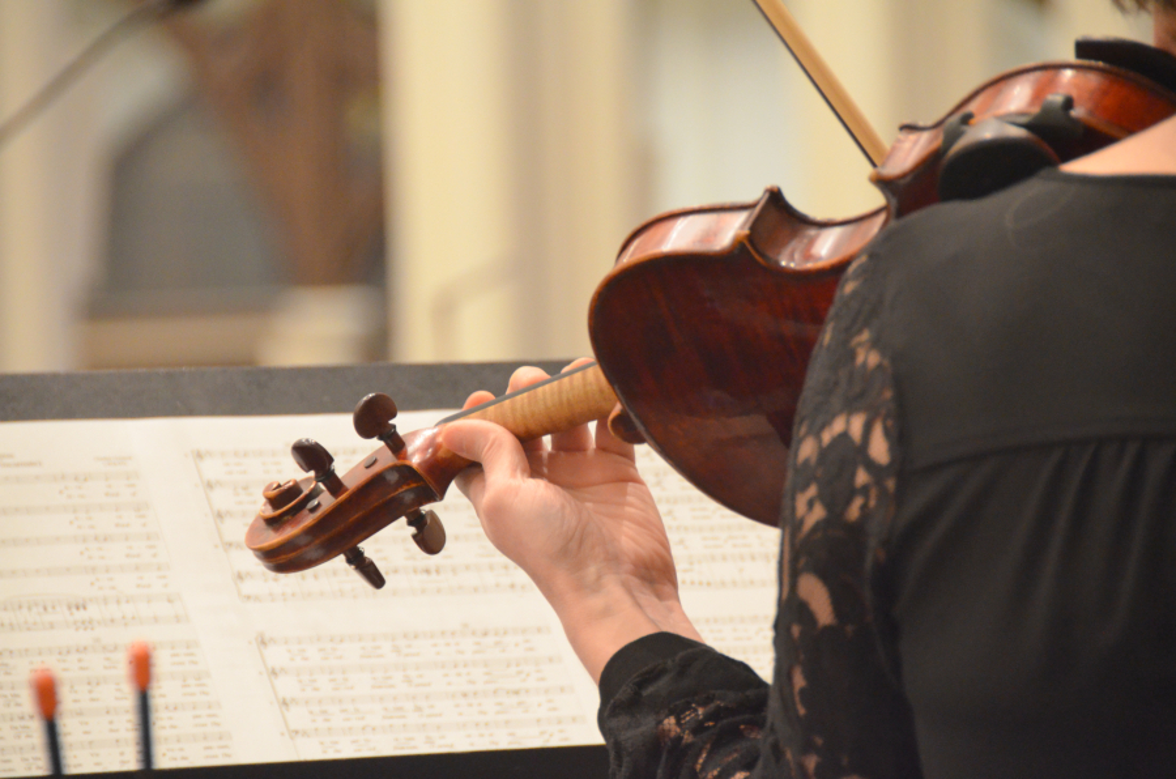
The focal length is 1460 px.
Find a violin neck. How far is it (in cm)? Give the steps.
Location: (549, 404)
Edge pixels: (438, 424), (612, 391)
Apparent span = sqrt((612 - 438)**2 + (424 - 391)**2) = 177 px
Physical span ~ 10.5 cm
Depth = focal length * physical span / apparent span = 1460 * 10.5 / 177 = 86.6 cm
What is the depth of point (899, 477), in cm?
54.4
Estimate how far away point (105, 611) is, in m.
0.974
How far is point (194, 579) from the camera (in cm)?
97.8
